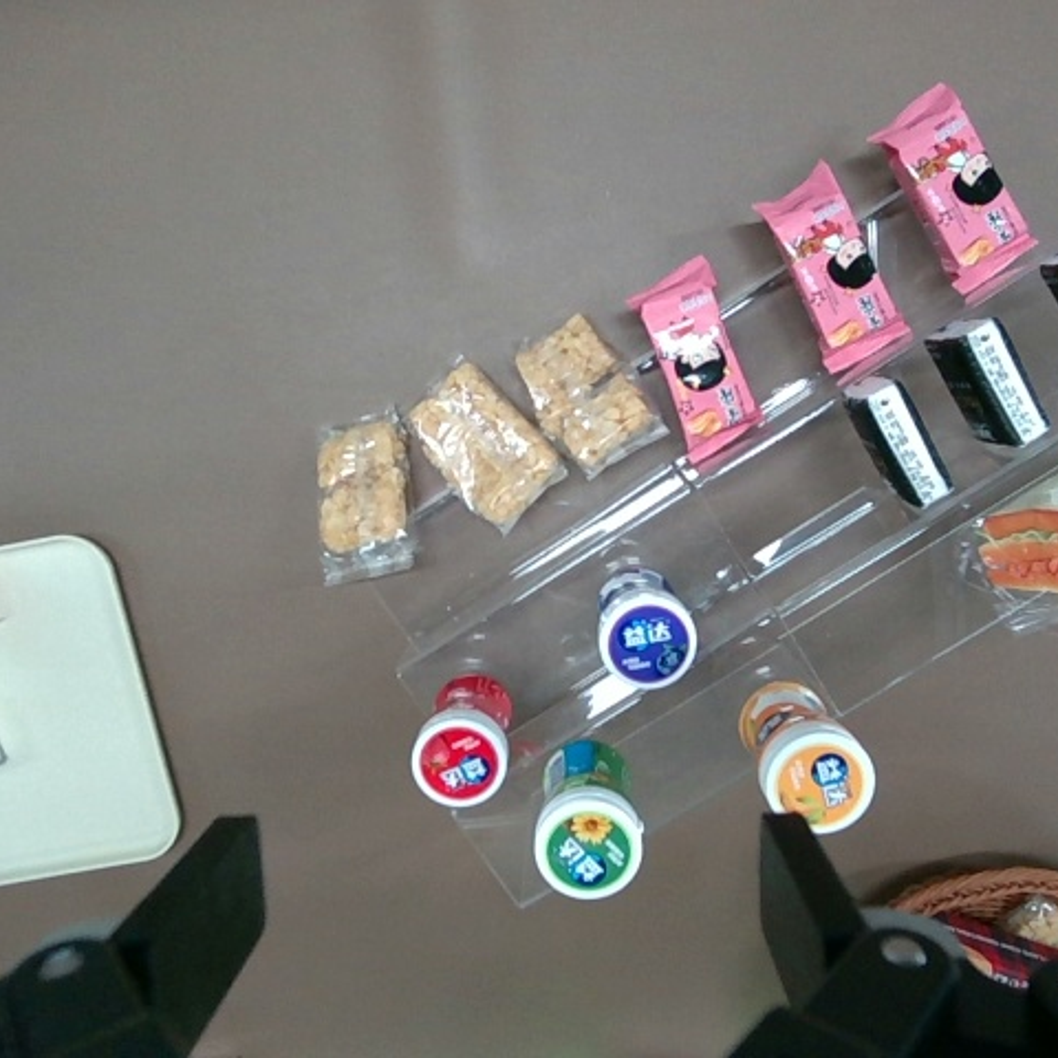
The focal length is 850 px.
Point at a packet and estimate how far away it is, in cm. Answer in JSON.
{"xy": [937, 155], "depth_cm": 53.6}
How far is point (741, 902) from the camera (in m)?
0.683
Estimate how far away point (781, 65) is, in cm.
58.5
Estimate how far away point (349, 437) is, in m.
0.608
